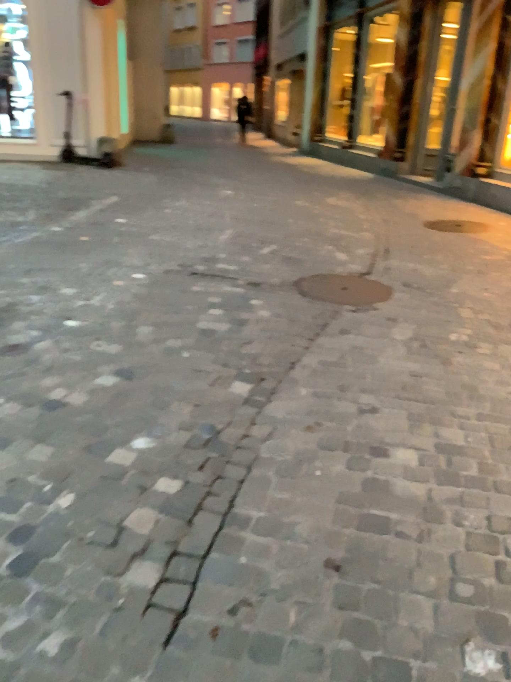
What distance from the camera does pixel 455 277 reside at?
461cm

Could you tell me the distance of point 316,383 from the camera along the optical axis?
9.13 feet

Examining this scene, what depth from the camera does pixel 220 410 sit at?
8.20ft

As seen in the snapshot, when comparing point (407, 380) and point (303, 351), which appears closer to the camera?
point (407, 380)

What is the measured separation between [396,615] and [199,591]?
53 cm

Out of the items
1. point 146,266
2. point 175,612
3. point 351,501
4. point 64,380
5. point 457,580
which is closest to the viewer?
point 175,612

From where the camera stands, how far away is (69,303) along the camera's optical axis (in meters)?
3.63

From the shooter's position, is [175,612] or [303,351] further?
[303,351]

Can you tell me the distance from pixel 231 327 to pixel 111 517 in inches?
67.8

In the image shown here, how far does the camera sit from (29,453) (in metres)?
2.12

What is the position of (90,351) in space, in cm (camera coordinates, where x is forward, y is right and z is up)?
(296, -85, -9)

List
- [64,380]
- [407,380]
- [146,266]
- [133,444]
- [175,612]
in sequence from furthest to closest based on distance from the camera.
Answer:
[146,266]
[407,380]
[64,380]
[133,444]
[175,612]

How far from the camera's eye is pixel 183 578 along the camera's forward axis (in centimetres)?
162

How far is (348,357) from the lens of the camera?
3.09m

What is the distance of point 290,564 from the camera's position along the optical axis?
1675 mm

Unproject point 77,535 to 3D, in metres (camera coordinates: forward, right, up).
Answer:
(1.74, -0.54, -0.62)

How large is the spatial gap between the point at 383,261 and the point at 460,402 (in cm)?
256

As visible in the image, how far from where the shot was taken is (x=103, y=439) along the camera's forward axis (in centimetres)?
222

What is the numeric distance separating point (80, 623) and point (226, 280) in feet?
10.0

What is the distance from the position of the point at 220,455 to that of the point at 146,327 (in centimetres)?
132

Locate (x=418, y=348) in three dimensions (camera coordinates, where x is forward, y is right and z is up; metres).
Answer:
(3.22, 0.93, -0.09)

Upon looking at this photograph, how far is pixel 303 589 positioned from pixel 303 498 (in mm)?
411
